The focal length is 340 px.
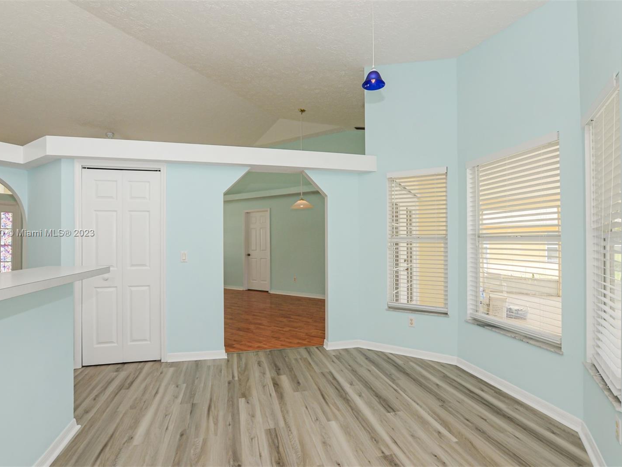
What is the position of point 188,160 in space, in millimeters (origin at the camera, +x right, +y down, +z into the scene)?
(-1391, -828, 3858)

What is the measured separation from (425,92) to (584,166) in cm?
209

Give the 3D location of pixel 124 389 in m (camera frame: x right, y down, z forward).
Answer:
(-1.74, 1.45, 3.14)

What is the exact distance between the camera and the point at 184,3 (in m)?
3.28

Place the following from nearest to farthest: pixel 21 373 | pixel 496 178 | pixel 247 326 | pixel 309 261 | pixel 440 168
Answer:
pixel 21 373 → pixel 496 178 → pixel 440 168 → pixel 247 326 → pixel 309 261

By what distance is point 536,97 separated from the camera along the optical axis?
294 cm

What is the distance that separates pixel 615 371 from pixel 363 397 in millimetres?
1768

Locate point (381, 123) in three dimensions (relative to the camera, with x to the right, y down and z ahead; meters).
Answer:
(0.89, -1.40, 4.36)

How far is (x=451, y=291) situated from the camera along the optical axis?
12.8 ft

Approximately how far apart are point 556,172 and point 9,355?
12.7 ft

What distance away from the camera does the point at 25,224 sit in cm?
406

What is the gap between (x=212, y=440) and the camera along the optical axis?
2.35m

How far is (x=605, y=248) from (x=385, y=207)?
7.71 feet

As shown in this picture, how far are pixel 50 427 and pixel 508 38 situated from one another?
4796 mm

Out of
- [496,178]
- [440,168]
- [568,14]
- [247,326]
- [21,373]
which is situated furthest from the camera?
[247,326]

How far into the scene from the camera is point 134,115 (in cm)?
593

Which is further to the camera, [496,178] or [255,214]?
[255,214]

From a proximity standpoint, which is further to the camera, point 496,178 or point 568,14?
point 496,178

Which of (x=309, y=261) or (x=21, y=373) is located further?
(x=309, y=261)

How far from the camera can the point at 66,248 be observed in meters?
3.64

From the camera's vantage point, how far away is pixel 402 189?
4263 mm

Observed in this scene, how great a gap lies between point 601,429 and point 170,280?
3.91m

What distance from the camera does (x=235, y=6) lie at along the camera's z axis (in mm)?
3274
